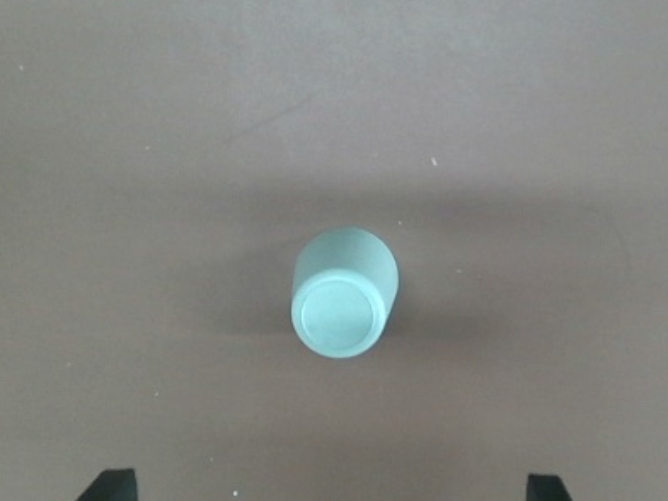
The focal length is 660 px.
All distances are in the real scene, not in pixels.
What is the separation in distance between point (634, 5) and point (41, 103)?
1.329ft

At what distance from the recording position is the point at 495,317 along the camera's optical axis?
18.68 inches

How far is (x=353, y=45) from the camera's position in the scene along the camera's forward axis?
1.443 ft

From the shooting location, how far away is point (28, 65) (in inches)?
18.13

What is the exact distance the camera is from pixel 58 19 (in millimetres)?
452

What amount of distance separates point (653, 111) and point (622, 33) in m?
0.057

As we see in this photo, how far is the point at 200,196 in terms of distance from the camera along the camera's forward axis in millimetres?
471

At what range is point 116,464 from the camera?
52.5 cm

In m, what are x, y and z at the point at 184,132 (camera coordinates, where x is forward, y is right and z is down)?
(0.462, -0.102, -0.082)

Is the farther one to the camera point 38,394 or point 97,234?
point 38,394

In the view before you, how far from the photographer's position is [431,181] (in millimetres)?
456

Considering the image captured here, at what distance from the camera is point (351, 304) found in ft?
1.288

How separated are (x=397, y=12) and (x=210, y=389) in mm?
303

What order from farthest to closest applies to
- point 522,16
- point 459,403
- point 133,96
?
point 459,403 → point 133,96 → point 522,16

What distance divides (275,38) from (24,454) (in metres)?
0.371

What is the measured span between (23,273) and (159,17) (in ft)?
0.686

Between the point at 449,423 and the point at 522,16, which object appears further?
the point at 449,423

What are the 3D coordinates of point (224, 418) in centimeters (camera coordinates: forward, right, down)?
(50.9, -8.3, 12.8)

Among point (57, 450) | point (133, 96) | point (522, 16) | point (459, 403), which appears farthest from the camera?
point (57, 450)

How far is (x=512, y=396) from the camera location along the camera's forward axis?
487 mm

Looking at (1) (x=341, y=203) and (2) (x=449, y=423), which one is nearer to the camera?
(1) (x=341, y=203)

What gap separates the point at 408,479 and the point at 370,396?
0.076 m

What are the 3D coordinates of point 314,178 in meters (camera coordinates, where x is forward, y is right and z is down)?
(0.462, -0.013, -0.050)
